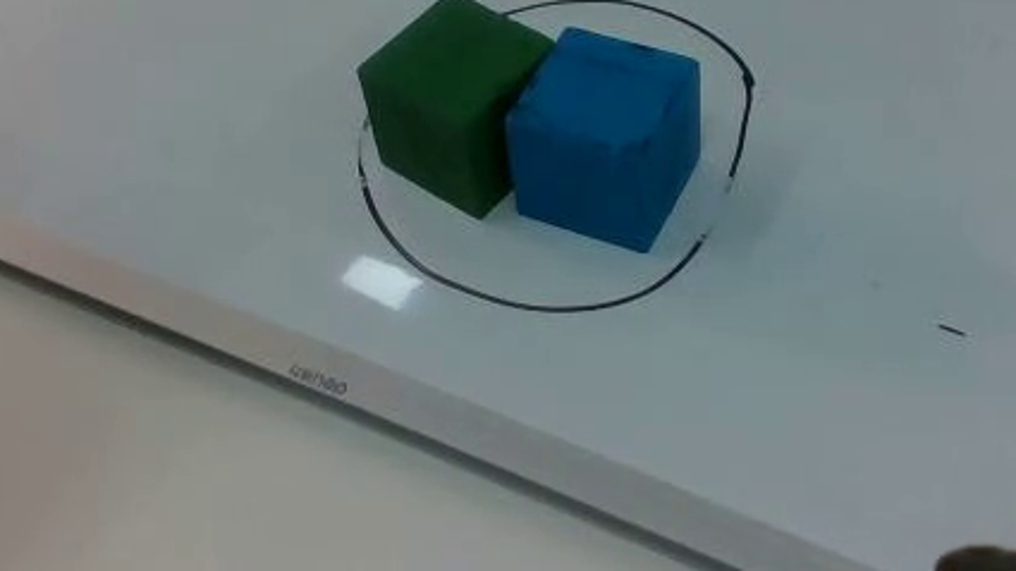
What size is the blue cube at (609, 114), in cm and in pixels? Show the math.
Actual span: about 6.8 cm
Edges: (572, 231), (632, 44)
Span in the image = sqrt((632 - 572)^2 + (231 - 44)^2) = 196 px
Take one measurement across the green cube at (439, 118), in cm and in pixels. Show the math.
Actual span: about 6.6 cm
Edges: (409, 178), (492, 13)
Span in the image = sqrt((492 - 409)^2 + (178 - 13)^2) = 185 px
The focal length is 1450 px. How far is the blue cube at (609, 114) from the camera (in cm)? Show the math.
Distance from the camera = focal length * actual span / span in the image = 1450 * 6.8 / 196 = 50.3 cm
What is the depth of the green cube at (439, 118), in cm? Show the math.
Distance from the camera = focal length * actual span / span in the image = 1450 * 6.6 / 185 = 51.7 cm
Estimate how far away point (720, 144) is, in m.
0.540
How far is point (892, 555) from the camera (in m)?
0.426
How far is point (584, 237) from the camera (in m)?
0.514
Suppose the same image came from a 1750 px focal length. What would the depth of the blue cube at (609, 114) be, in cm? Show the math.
Distance from the camera = focal length * actual span / span in the image = 1750 * 6.8 / 196 = 60.7 cm
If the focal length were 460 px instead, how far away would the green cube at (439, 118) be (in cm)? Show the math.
Distance from the camera = focal length * actual span / span in the image = 460 * 6.6 / 185 = 16.4 cm
